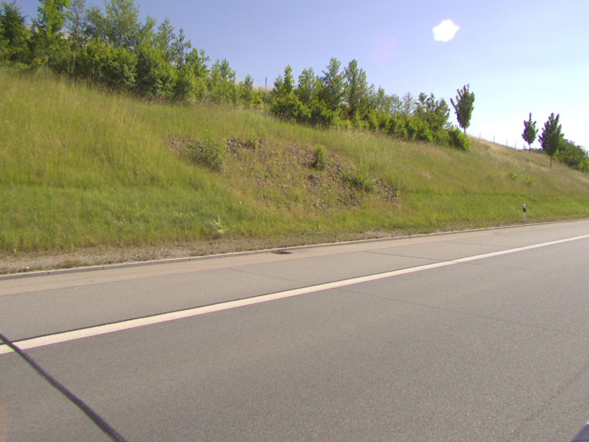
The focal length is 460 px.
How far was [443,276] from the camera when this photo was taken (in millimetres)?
9289

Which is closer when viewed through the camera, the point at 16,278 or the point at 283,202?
the point at 16,278

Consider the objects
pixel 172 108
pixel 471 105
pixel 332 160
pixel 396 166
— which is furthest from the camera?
pixel 471 105

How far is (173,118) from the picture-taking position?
21.3m

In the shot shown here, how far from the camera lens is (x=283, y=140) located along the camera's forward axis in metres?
27.4

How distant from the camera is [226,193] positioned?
635 inches

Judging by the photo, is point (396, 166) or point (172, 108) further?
point (396, 166)

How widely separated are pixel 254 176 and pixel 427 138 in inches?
1158

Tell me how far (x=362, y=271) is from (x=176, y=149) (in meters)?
11.6

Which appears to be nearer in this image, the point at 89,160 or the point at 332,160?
the point at 89,160

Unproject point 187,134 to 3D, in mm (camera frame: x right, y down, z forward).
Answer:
(-4953, -3825, 20860)

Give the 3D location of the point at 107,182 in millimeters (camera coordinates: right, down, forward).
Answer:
(-5705, -1118, 13495)

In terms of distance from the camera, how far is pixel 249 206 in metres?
15.7

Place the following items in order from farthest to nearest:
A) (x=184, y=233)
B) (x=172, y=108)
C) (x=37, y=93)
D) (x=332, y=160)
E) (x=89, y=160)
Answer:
(x=332, y=160)
(x=172, y=108)
(x=37, y=93)
(x=89, y=160)
(x=184, y=233)

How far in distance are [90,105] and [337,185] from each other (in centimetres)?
1189

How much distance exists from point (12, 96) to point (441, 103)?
45.3 meters

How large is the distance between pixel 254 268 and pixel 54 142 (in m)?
8.11

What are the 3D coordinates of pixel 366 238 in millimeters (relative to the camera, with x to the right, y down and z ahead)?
(2443, 560, 16739)

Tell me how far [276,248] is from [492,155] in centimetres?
4575

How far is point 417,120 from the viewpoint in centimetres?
4457

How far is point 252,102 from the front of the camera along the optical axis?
3007 cm

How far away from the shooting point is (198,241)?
40.9 feet

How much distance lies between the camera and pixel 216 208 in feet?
48.7
